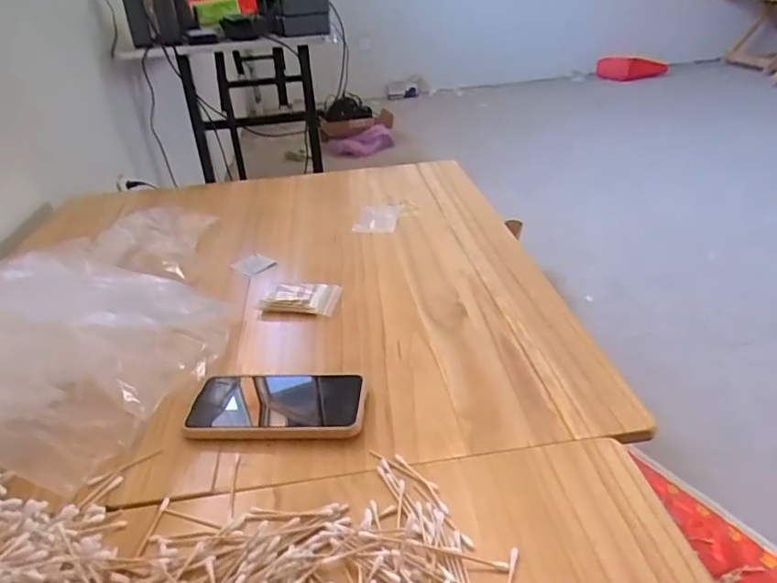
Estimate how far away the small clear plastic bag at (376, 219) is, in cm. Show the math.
Endpoints: (353, 224), (396, 224)
Actual size ≈ 7.2 cm
Size in the image = 396 − 353 = 43 px
Focal length ≈ 550 px
Distance = focal length × actual size / size in the image = 550 × 7.2 / 43 = 92.1 cm
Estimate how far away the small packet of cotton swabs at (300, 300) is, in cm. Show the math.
Endpoints: (264, 295), (338, 301)
Actual size ≈ 9.4 cm
Size in the image = √((338 − 264)² + (301 − 295)²) = 74 px
Distance = focal length × actual size / size in the image = 550 × 9.4 / 74 = 69.9 cm
